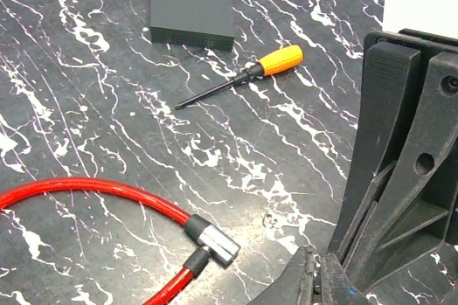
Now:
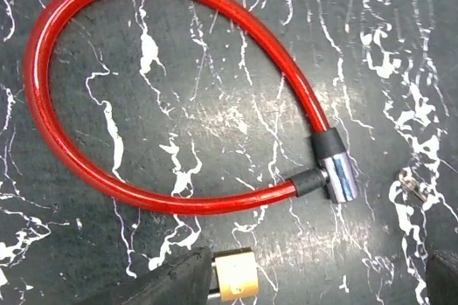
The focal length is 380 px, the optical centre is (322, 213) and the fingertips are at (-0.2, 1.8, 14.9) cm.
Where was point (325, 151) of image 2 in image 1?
[197, 232]
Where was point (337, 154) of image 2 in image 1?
[205, 228]
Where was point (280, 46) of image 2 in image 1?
[128, 187]
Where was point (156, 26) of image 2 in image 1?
[31, 222]
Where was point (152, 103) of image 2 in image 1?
[52, 273]
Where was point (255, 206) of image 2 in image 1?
[168, 300]
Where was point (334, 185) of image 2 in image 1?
[217, 251]
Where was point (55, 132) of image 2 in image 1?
out of view
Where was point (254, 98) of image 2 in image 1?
[128, 229]
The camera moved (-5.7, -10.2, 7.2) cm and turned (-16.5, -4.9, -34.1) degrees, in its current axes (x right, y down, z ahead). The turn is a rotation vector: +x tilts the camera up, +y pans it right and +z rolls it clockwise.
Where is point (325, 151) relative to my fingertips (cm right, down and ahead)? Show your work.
Same point in image 1: (197, 232)
Lens distortion: small
With the camera's turn undone = (197, 232) rotated by (16.5, 4.9, 34.1) degrees = (268, 61)
Shift in y = 61 - 151 = -90 px
Pixels from centre = 61 - 213 = -152 px
Depth = (focal length · move down - pixels from centre · move ahead) / shift = (380 · (-10.2) - (-152) · 7.2) / (-90) = (-3876 - (-1094.4)) / (-90) = -2781.6 / (-90) = 30.9 cm
Right of the camera = (x - centre x) · depth / focal length = (325 - 322) · 30.9 / 380 = 0.2 cm
Down from the camera = (y - centre y) · depth / focal length = (151 - 213) · 30.9 / 380 = -5.0 cm
From the fingertips = (right, down, depth) - fingertips = (0.2, -5.0, 30.9) - (-0.2, 1.8, 14.9) = (0.4, -6.8, 16.0) cm
Would closing now pinch that exact spot? no
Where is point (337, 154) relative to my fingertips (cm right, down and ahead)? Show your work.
Same point in image 1: (205, 228)
Lens distortion: small
With the camera's turn undone = (205, 228) rotated by (16.5, 4.9, 34.1) degrees = (277, 62)
Shift in y = 62 - 154 = -92 px
Pixels from centre = 62 - 213 = -151 px
Depth = (focal length · move down - pixels from centre · move ahead) / shift = (380 · (-10.2) - (-151) · 7.2) / (-92) = (-3876 - (-1087.2)) / (-92) = -2788.8 / (-92) = 30.3 cm
Right of the camera = (x - centre x) · depth / focal length = (337 - 322) · 30.3 / 380 = 1.2 cm
Down from the camera = (y - centre y) · depth / focal length = (154 - 213) · 30.3 / 380 = -4.7 cm
From the fingertips = (right, down, depth) - fingertips = (1.2, -4.7, 30.3) - (-0.2, 1.8, 14.9) = (1.4, -6.5, 15.4) cm
Would closing now pinch that exact spot? no
